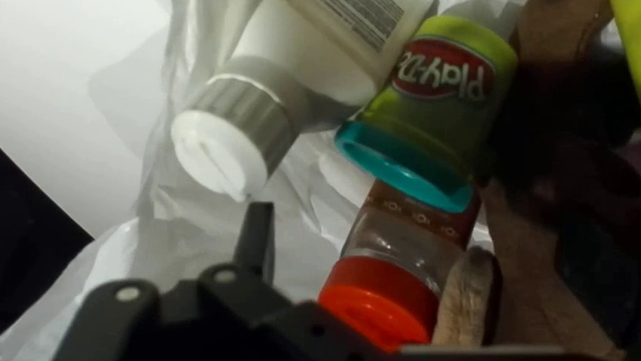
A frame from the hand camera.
As far as I can tell, the white-capped bottle at [319, 25] is 0.170 meters from the camera.
As far as I can tell, the reindeer toy at [523, 265] is 0.177 meters from the camera.
As far as I can tell, the spot at [21, 96] is 0.439 meters from the camera.
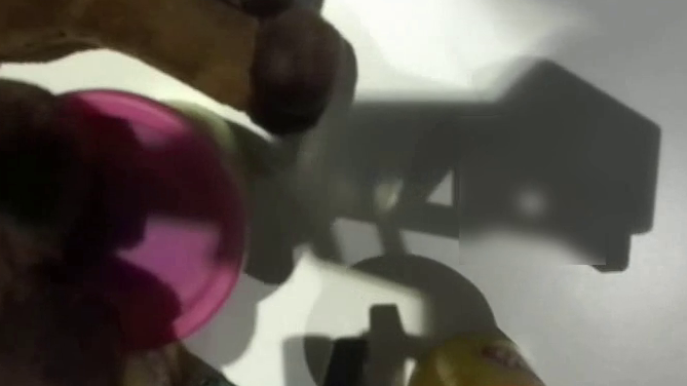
As far as I can tell, the pink-lidded tub at [192, 217] is 0.154 meters from the camera.
As far as I can tell, the spot at [616, 8] is 0.186 meters from the camera.
As far as I can tell, the spot at [73, 360] is 0.133 meters from the camera.
